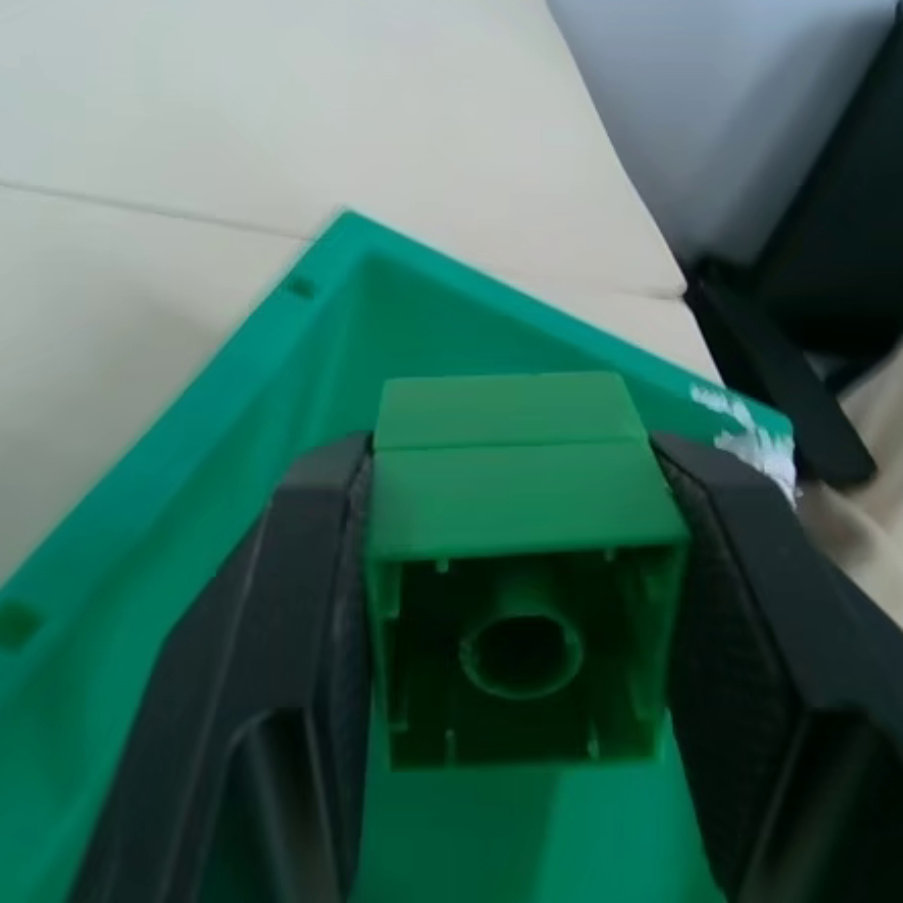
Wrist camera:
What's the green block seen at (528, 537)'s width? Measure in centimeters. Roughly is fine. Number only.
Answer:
3
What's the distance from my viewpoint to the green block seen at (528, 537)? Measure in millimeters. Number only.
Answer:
75
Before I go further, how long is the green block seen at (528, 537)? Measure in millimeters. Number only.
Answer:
46
